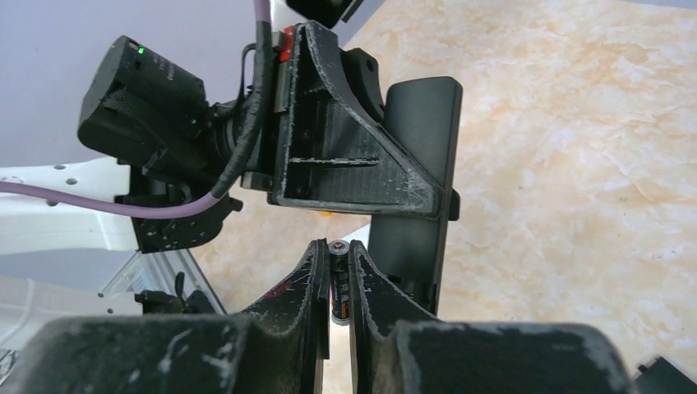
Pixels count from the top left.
[request] Distance of the spot at pixel x=290, y=66 from the lens?
[reply] 18.9 cm
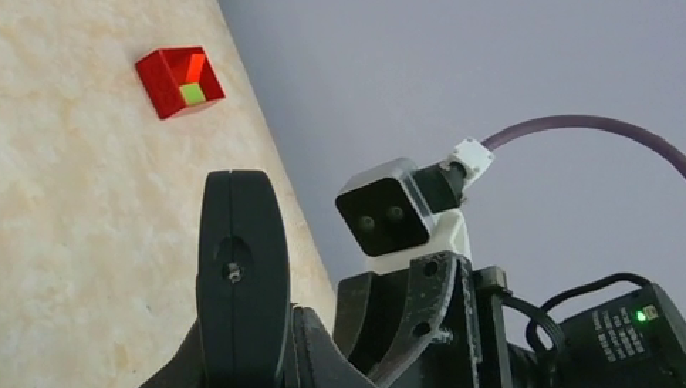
[request] Distance of the spot at pixel x=74, y=232 from the lens?
[reply] 45.3 cm
